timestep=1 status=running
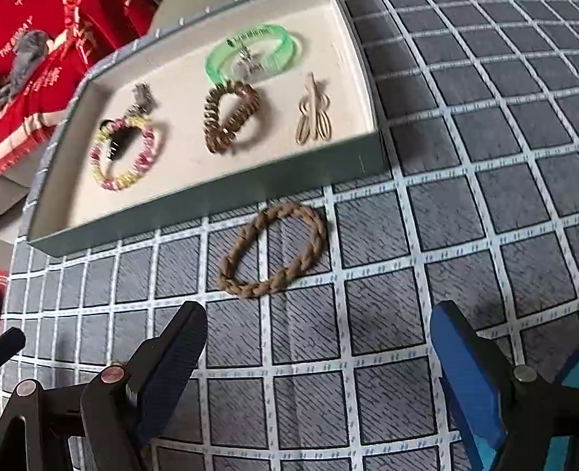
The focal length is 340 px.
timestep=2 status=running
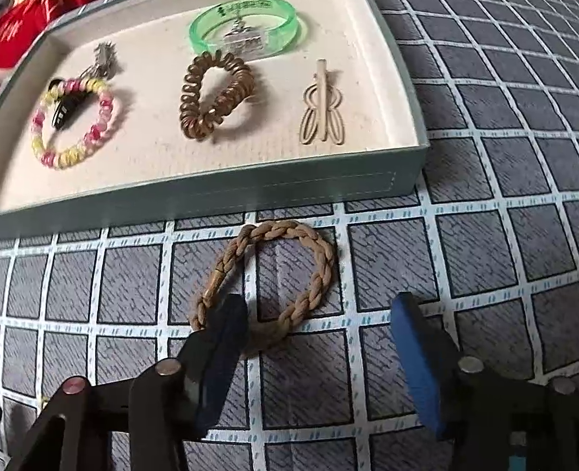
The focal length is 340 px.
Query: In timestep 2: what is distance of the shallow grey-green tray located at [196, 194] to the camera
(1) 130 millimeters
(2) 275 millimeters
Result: (1)
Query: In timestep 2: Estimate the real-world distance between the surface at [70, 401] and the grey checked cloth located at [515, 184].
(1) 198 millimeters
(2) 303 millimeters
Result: (1)
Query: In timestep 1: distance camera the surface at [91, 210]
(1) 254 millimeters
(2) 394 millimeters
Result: (1)
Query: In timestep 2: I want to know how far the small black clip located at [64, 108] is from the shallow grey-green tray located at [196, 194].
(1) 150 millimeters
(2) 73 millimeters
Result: (1)
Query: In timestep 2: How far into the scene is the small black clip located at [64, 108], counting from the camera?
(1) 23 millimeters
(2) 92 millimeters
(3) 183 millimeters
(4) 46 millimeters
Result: (3)
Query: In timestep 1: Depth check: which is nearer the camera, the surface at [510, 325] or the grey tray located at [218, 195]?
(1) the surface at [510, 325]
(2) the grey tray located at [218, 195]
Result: (1)
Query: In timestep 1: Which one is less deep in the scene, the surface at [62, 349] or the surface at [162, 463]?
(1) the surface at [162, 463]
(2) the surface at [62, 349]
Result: (1)
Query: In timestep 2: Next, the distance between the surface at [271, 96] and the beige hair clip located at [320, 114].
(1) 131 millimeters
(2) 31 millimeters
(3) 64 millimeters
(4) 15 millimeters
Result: (2)
